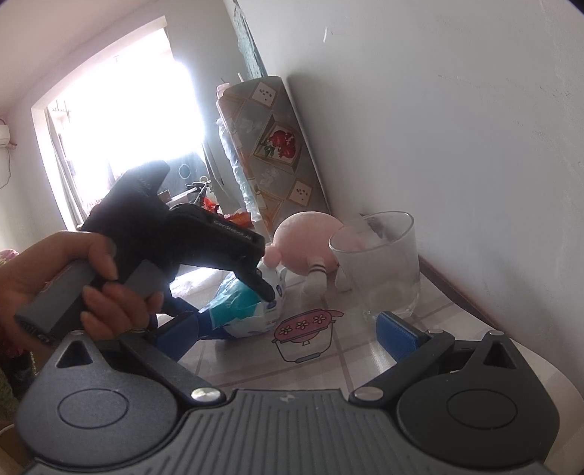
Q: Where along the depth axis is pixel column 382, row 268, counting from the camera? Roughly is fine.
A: 19 cm.
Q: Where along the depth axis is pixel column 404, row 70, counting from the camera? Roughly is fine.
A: 19 cm.
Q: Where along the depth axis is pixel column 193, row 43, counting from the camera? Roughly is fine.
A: 206 cm.
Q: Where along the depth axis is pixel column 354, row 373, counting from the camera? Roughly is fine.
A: 18 cm.
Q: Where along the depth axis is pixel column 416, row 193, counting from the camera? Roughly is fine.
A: 26 cm.
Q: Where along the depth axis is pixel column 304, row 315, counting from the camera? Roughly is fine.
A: 28 cm.
